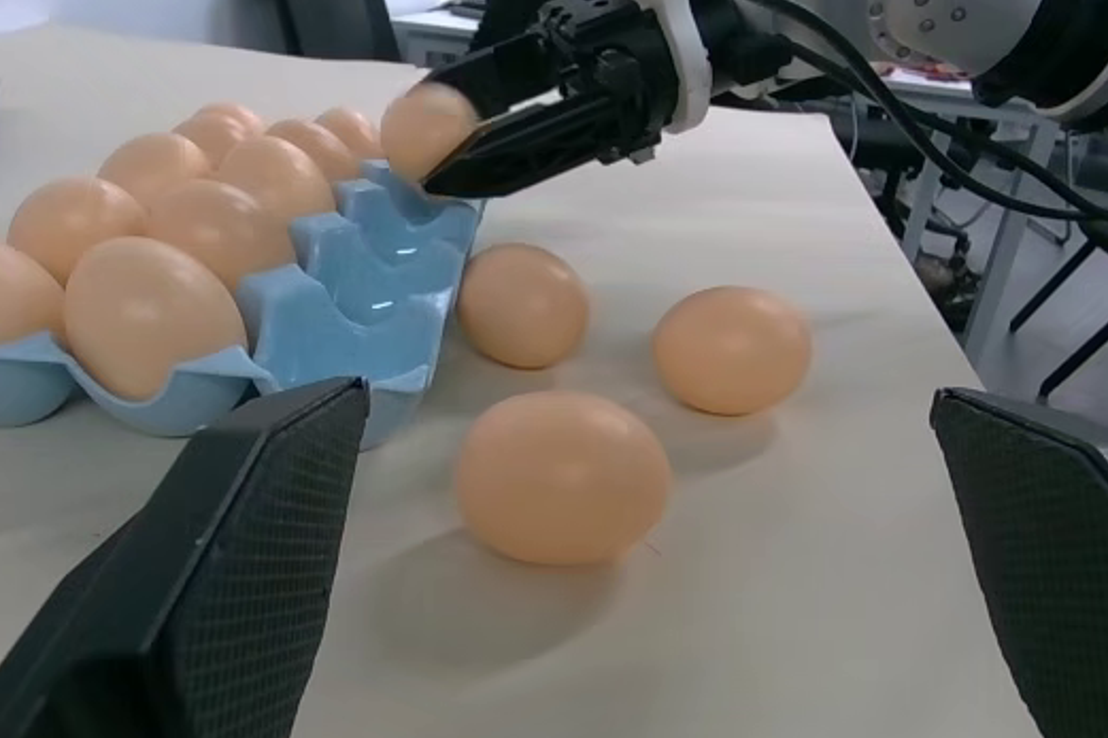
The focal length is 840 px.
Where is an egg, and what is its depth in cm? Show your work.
Position in the image: (562, 475)
Edges: (456, 478), (670, 478)
Span in the image = 670 - 456 = 214 px
Actual span ~ 4.9 cm
Depth = focal length * actual span / span in the image = 840 * 4.9 / 214 = 19.2 cm
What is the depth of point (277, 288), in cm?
23.4
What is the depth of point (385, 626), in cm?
17.4
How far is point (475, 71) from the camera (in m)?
0.311
